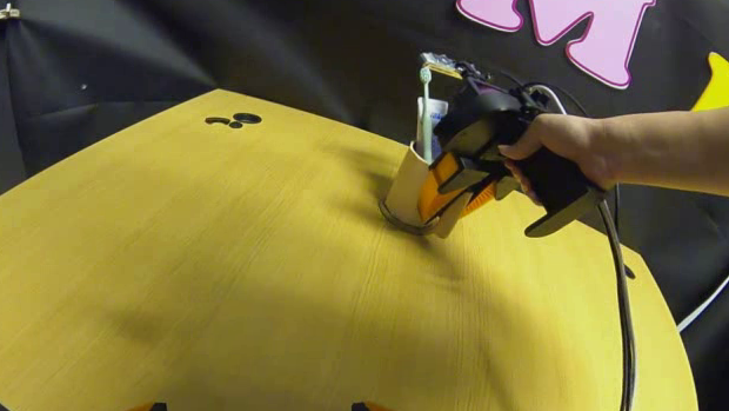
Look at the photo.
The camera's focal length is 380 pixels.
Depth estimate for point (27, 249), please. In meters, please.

Around 0.245 m.

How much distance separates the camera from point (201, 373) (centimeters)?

Around 22.8 cm.

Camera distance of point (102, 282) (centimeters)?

Around 25.7 cm.

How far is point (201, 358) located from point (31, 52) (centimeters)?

Around 69.9 cm.

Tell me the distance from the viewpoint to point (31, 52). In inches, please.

Around 17.3 in.

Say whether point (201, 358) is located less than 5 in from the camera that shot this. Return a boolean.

False

